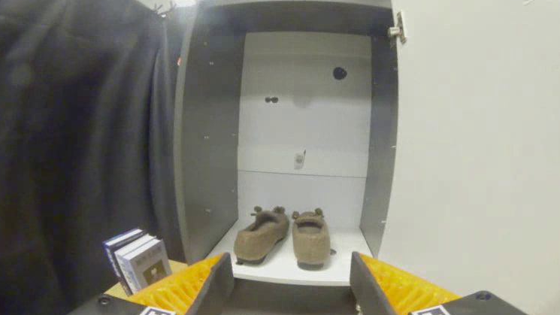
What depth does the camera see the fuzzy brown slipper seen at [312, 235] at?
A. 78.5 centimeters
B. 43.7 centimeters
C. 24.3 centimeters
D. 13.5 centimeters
B. 43.7 centimeters

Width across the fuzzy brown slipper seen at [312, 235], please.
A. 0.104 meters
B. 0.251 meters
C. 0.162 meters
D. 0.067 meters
D. 0.067 meters

